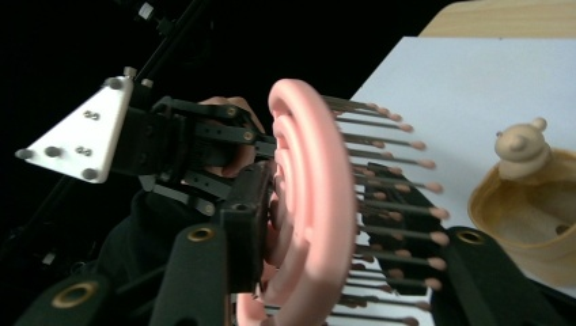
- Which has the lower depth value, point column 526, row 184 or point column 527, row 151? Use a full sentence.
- Comparing how far point column 526, row 184 and point column 527, row 151 are from the camera, the nearer is point column 527, row 151.
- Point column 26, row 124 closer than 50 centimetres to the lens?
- No.
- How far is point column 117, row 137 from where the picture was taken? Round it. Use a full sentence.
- Looking through the camera, point column 117, row 137 is about 18 centimetres away.
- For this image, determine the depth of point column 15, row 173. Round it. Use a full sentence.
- The distance between the lens and point column 15, row 173 is 108 centimetres.
